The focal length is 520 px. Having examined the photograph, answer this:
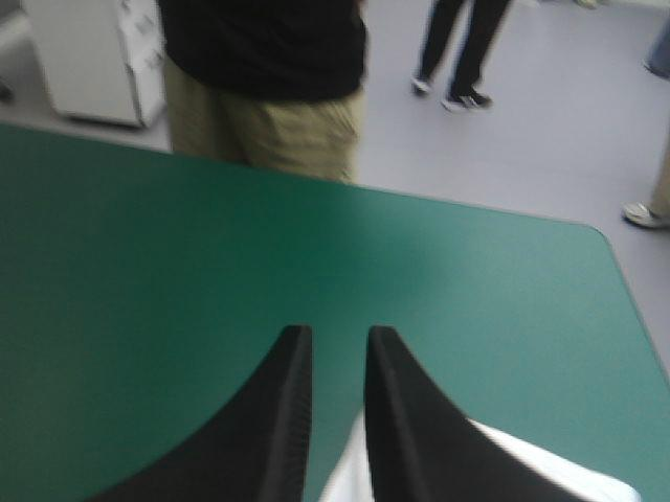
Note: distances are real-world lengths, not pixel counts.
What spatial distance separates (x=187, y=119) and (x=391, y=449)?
91.3 cm

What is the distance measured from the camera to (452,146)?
2390 millimetres

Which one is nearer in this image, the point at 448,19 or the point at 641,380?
the point at 641,380

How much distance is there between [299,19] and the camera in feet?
2.372

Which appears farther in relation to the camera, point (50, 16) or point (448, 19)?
point (448, 19)

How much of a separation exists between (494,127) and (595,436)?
7.474ft

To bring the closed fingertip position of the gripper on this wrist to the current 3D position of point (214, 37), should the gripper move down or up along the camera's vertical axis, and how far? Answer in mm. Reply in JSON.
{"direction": "up", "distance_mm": 308}

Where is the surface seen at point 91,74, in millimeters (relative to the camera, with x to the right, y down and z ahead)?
(-1037, -652, 2235)

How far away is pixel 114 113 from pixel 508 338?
88.08 inches

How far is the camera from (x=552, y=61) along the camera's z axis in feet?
10.958

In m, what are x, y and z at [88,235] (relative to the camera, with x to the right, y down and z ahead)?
(-0.292, 0.011, 0.620)

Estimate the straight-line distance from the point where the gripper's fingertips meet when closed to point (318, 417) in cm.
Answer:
37.1

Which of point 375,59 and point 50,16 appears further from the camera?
point 375,59

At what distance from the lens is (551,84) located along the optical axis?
3.055 m

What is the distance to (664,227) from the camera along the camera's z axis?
2046mm

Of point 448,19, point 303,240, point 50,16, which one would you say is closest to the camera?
point 303,240

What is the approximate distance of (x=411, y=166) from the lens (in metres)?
2.224

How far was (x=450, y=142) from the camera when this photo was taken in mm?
2413

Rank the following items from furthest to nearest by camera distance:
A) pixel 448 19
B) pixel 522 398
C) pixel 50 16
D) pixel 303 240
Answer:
pixel 448 19 > pixel 50 16 > pixel 303 240 > pixel 522 398

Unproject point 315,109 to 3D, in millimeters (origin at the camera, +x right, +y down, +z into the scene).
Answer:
(-29, -189, 833)

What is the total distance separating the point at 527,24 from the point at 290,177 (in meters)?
3.750

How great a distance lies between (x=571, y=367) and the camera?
533 millimetres

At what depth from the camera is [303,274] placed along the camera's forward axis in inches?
23.73

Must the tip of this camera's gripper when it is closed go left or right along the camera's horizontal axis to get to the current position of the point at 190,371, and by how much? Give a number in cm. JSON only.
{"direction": "left", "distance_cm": 13.7}

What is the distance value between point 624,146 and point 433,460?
9.404 feet

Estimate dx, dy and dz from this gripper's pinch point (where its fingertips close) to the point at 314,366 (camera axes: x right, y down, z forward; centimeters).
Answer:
(-2.0, 10.5, 38.5)

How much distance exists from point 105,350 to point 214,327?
10.3 centimetres
